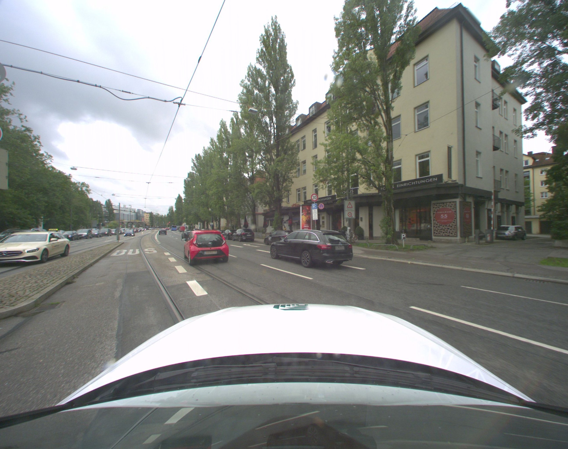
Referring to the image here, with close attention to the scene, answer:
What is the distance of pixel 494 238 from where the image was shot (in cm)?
2001

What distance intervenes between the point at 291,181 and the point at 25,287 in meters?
28.3

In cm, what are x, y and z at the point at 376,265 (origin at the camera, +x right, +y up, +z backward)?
(365, -174, -881)

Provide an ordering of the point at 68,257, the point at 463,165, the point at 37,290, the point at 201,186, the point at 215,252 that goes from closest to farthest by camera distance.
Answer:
the point at 37,290 → the point at 215,252 → the point at 68,257 → the point at 463,165 → the point at 201,186

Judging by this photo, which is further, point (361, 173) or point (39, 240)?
point (361, 173)

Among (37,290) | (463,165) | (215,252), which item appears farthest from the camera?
(463,165)

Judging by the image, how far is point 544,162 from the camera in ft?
166

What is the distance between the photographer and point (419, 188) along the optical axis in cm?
1787

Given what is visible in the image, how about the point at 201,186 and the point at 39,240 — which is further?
the point at 201,186

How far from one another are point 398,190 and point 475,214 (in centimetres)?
709

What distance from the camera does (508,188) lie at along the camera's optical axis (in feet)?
84.4

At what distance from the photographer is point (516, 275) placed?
6.97 meters

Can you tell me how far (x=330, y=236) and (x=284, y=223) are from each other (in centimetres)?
3018

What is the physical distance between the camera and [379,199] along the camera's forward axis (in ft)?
68.8

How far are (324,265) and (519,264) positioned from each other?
315 inches

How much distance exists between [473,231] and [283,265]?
698 inches

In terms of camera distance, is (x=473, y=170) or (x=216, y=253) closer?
(x=216, y=253)

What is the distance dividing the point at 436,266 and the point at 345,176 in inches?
325

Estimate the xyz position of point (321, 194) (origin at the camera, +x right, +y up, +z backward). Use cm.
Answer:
(490, 414, -3100)

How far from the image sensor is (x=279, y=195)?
2818 centimetres

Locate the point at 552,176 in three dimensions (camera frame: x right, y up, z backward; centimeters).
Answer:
(3048, 535, -2447)

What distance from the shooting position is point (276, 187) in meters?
29.3

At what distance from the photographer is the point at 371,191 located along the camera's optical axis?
2267cm
